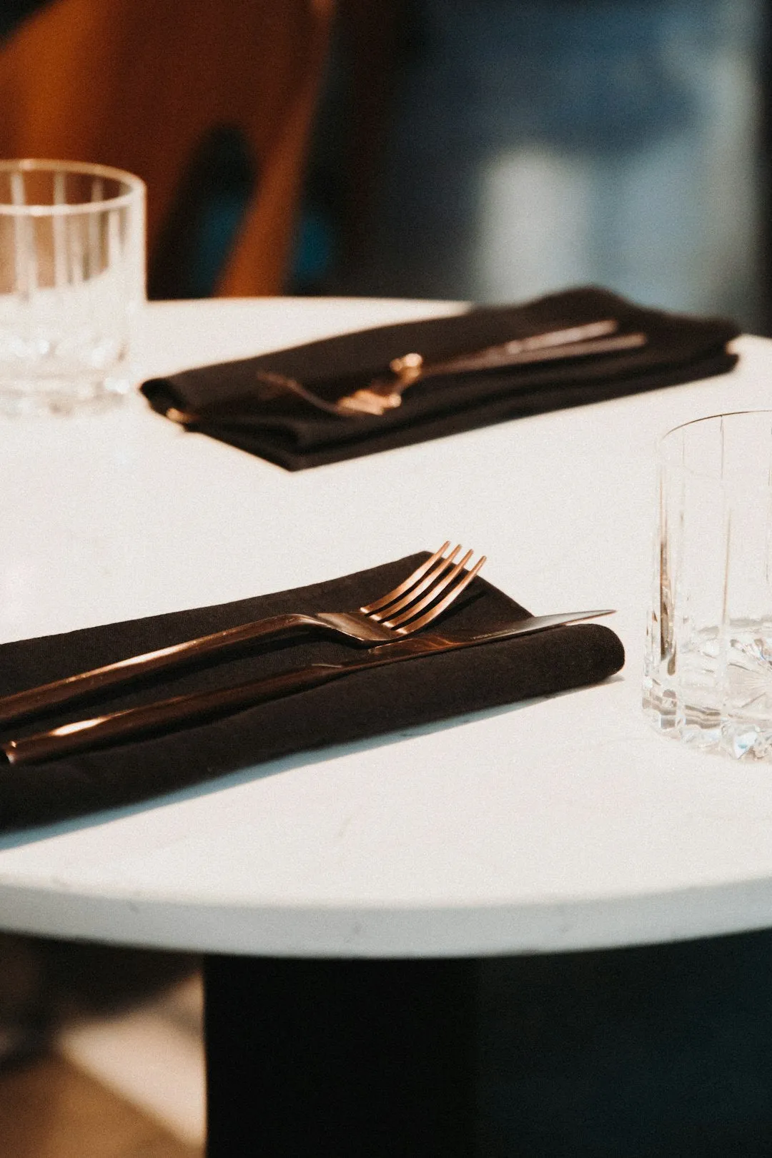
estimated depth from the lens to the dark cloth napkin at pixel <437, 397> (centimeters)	88
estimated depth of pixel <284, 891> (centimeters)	61
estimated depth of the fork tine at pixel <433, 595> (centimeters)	72
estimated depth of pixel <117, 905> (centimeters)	62
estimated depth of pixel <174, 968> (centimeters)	120
